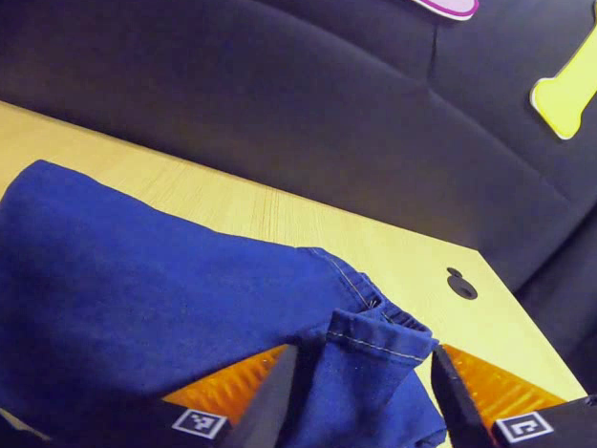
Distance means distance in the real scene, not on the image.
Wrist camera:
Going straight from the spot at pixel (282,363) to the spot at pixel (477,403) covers 3.2 inches.
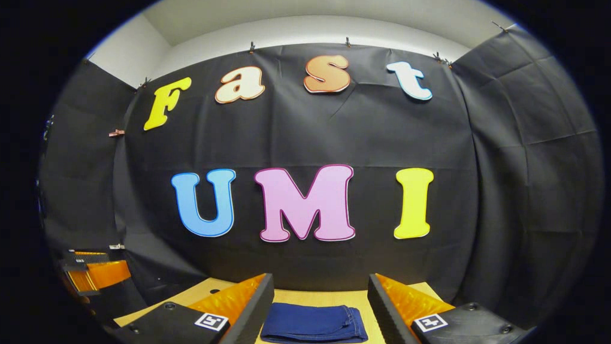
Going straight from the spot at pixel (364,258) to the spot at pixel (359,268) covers 2.1 inches.
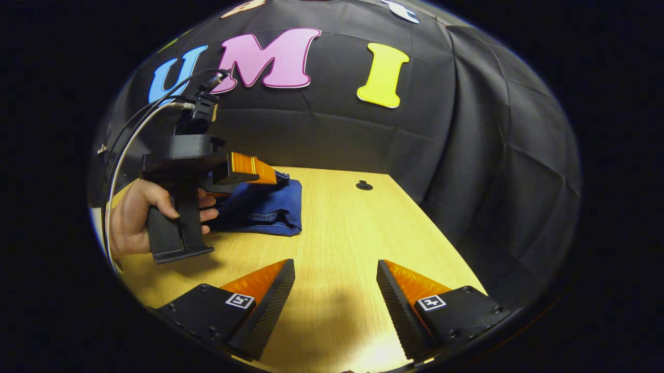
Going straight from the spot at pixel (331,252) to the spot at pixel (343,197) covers 8.4 inches.
